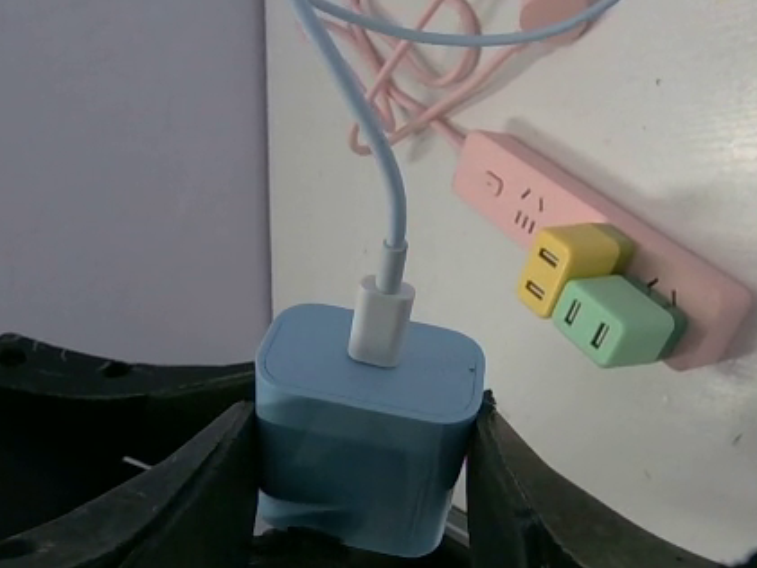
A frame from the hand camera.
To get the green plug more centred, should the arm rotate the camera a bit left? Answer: no
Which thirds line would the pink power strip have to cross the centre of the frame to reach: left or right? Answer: left
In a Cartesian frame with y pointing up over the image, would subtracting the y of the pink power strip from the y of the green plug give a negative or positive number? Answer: negative
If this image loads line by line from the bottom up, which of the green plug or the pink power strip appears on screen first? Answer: the green plug
